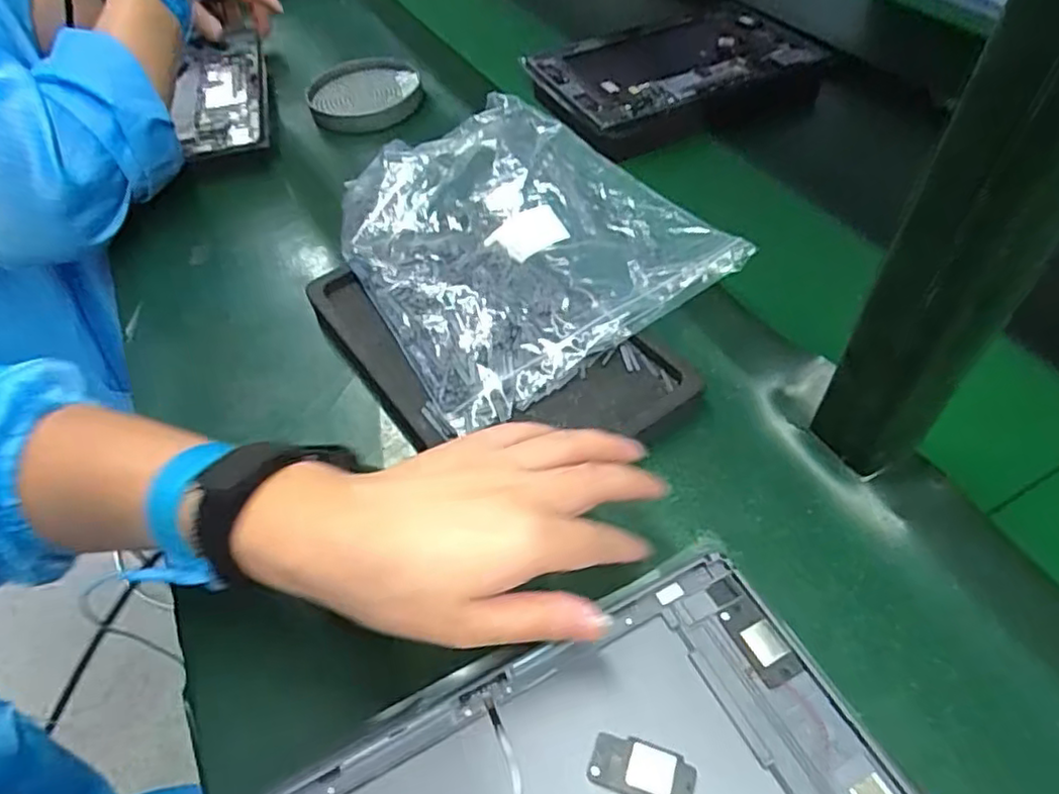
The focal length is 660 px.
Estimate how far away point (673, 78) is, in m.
0.654
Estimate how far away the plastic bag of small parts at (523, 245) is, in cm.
48.2
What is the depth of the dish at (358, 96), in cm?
66.9
